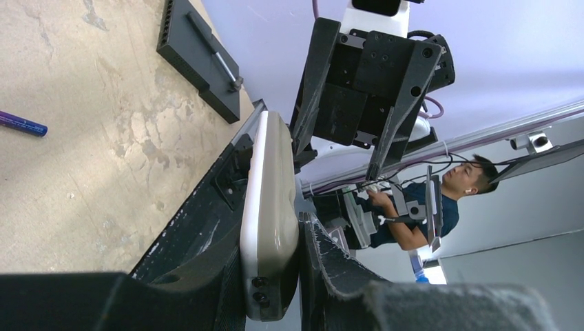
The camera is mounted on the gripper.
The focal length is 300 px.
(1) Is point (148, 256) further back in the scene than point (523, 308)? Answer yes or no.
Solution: yes
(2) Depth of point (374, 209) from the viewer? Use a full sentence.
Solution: The estimated depth of point (374, 209) from the camera is 160.9 cm.
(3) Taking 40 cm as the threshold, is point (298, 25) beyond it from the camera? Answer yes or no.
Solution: yes
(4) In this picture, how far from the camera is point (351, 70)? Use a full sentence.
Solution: The estimated depth of point (351, 70) from the camera is 26.5 cm.
